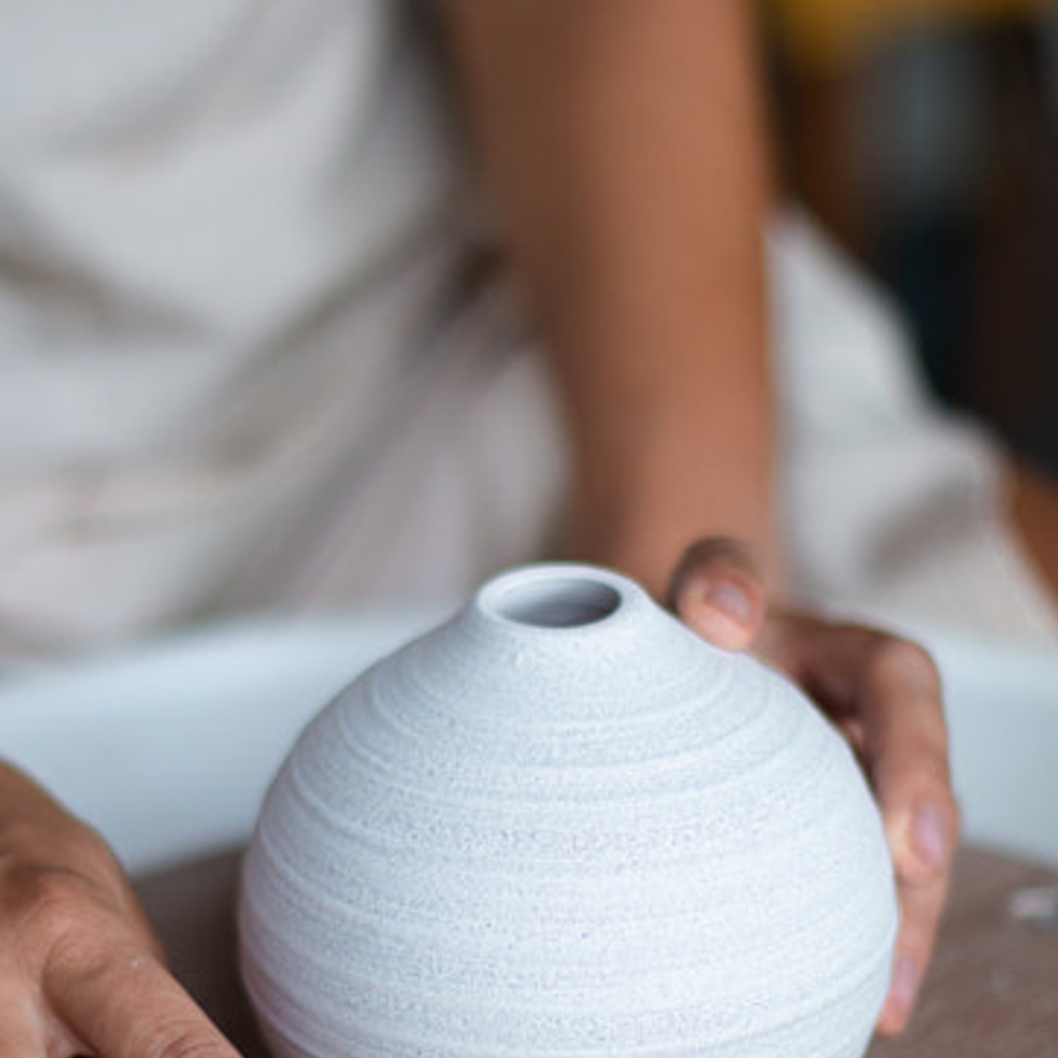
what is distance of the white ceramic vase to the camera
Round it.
73 cm
